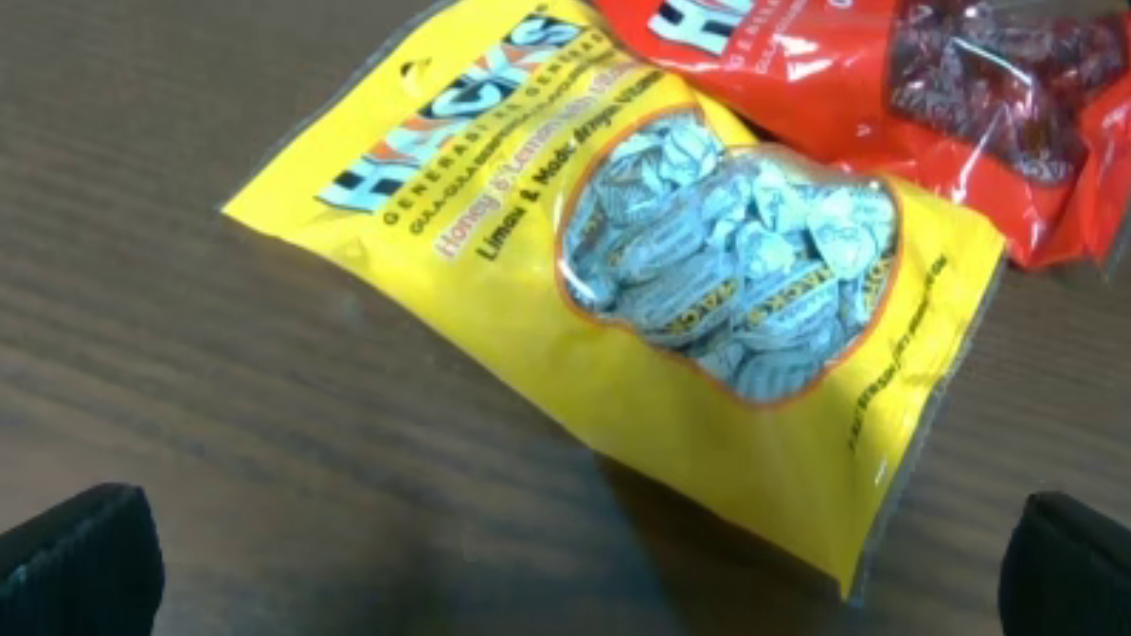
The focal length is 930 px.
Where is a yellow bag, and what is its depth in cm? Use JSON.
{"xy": [717, 296], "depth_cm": 18.9}
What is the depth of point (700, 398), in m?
0.188
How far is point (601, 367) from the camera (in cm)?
19.5
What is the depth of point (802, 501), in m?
0.179
